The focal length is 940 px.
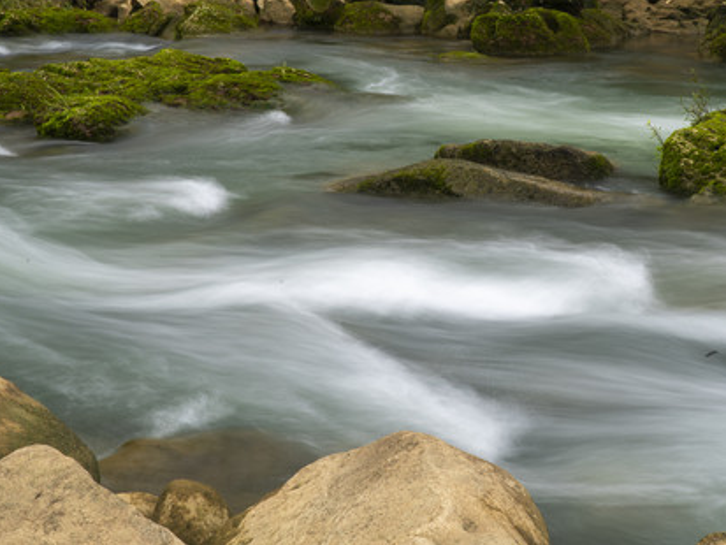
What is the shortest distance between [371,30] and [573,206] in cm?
1438

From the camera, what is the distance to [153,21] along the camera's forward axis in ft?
70.2

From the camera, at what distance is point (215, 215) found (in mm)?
8148

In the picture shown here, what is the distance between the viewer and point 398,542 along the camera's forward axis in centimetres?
265

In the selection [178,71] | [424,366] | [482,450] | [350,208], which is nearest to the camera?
[482,450]

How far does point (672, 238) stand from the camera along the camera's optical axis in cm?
705

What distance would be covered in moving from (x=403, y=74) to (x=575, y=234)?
8927mm

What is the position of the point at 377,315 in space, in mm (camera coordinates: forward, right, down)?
(6008, 91, 274)

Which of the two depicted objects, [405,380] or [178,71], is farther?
[178,71]

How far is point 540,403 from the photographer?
15.9 feet

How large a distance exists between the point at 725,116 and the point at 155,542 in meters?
7.31

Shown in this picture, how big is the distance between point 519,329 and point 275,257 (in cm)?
216

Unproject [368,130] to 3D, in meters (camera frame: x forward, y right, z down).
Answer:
(11.14, 0.06, -1.67)

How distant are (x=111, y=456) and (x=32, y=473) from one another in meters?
1.33

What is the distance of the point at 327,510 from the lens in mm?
2982

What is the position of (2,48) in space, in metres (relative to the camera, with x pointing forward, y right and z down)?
(19.31, -7.20, -4.49)

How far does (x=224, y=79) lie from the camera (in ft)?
40.8

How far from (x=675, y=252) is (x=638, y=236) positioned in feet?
1.37

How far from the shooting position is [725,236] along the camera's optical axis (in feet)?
22.9

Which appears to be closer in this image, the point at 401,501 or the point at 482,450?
the point at 401,501

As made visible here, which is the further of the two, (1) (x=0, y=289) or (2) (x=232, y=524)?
(1) (x=0, y=289)

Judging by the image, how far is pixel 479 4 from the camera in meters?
20.9

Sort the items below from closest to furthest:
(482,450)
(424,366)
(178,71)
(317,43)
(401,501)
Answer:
(401,501)
(482,450)
(424,366)
(178,71)
(317,43)
